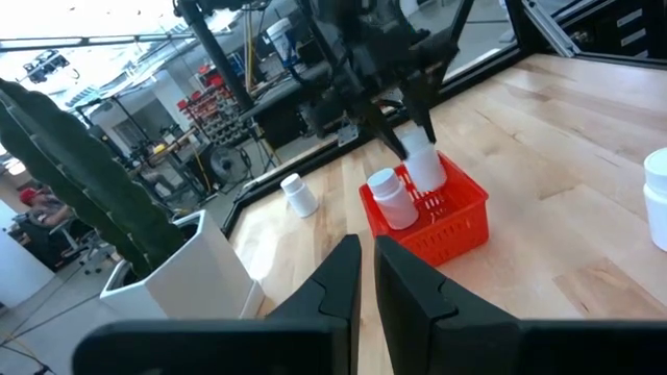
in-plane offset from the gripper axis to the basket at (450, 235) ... Right 10.3 cm and down 10.2 cm
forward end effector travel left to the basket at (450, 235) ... 20.5 cm
